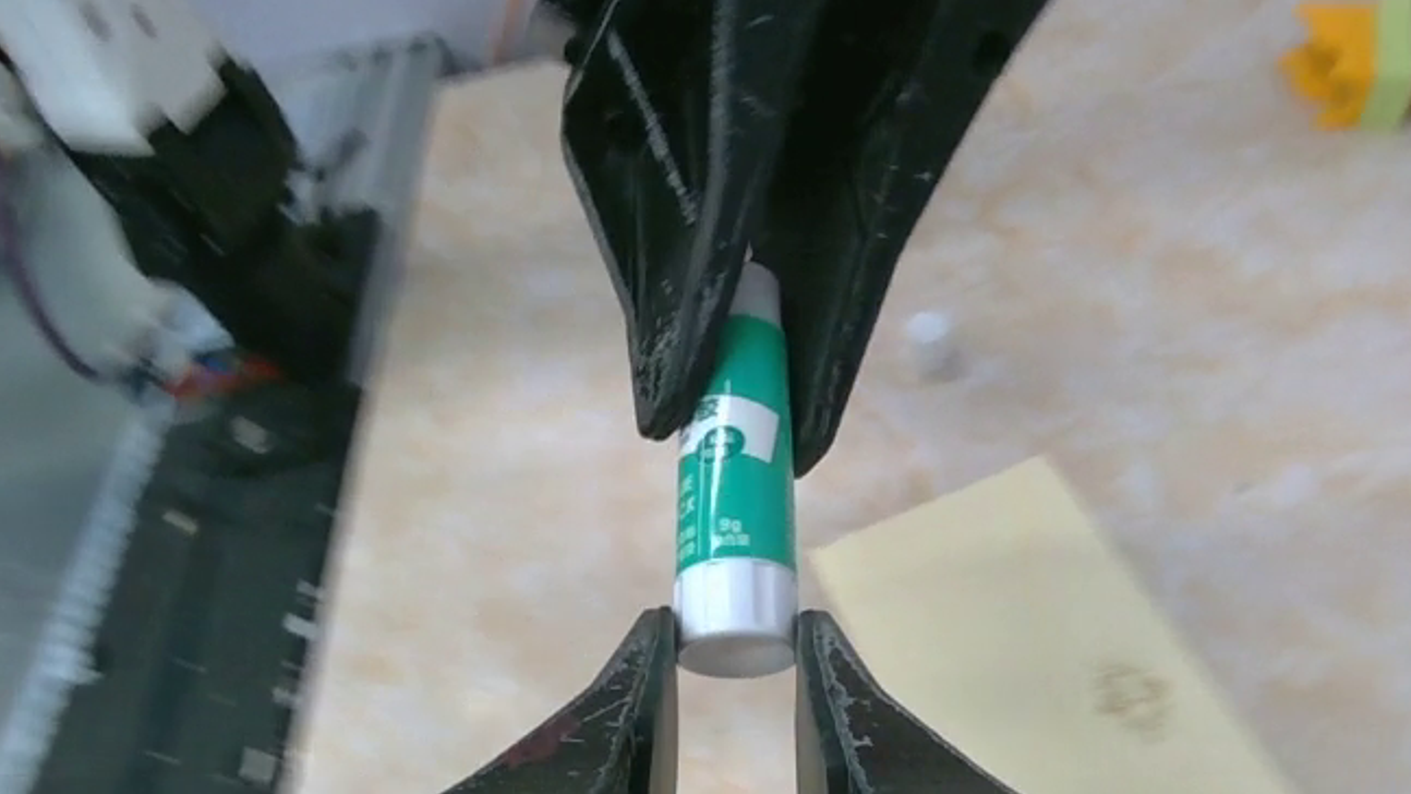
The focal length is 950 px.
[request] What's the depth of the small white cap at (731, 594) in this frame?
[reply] Close to 13.6 cm.
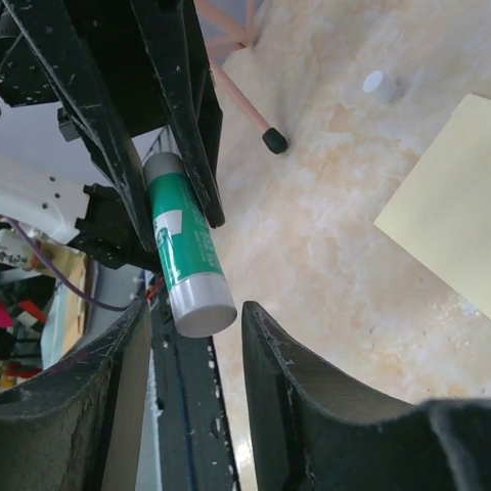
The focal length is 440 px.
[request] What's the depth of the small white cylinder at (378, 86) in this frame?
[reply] Close to 35.6 cm.
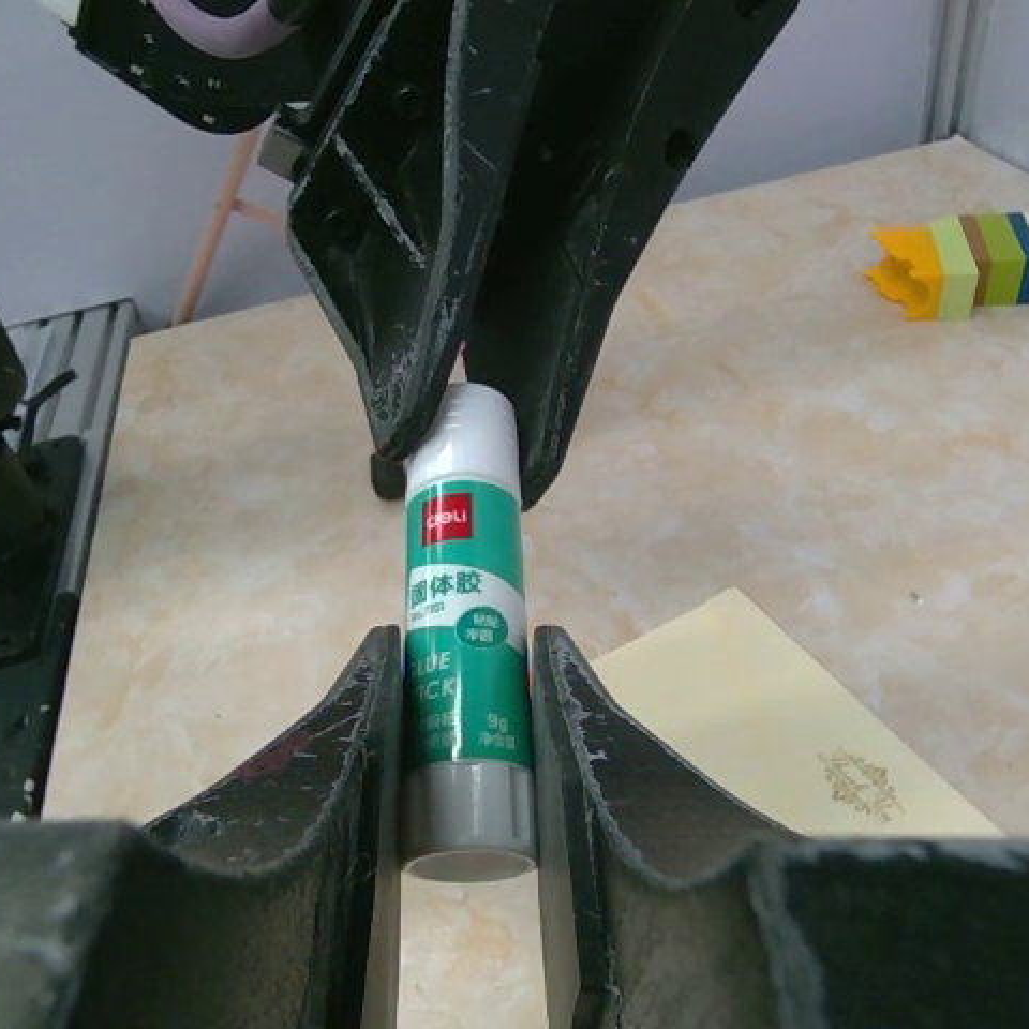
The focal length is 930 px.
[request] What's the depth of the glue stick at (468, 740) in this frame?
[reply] Close to 12.6 cm.
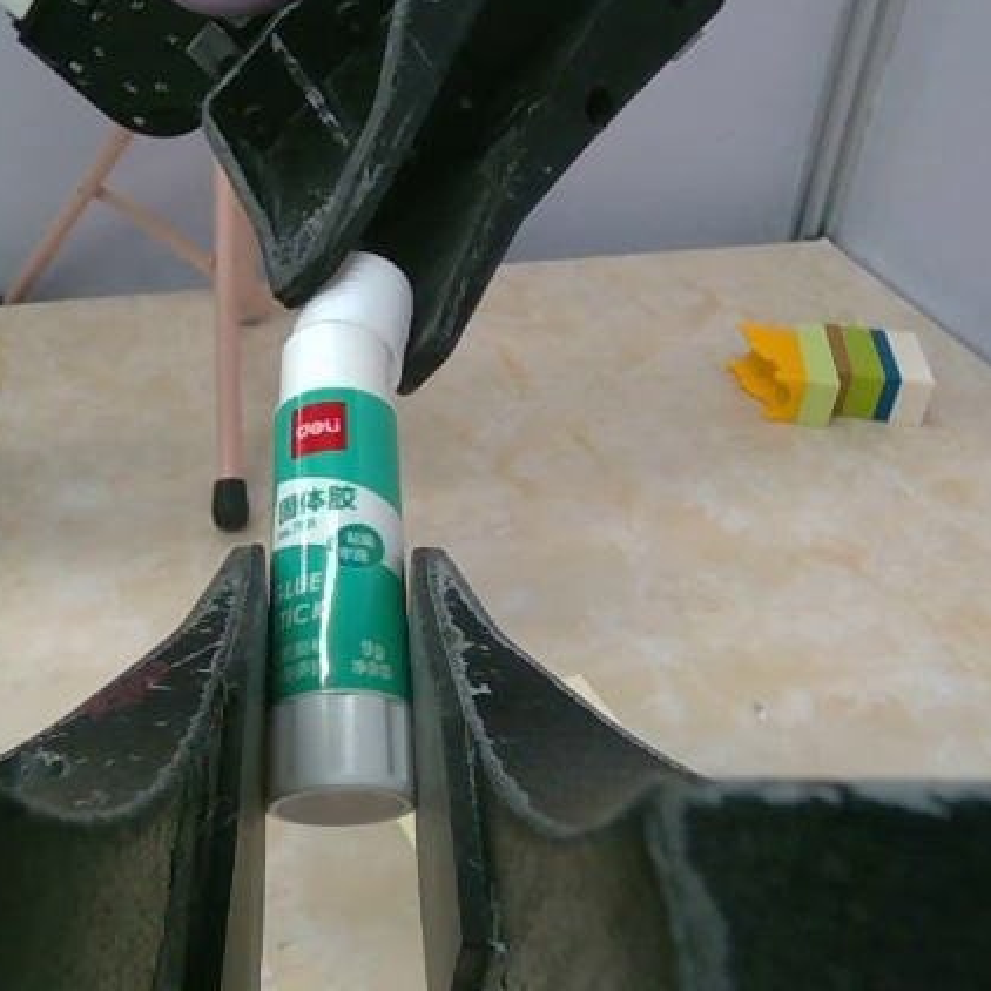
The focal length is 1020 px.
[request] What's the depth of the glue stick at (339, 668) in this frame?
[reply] Close to 12.7 cm.
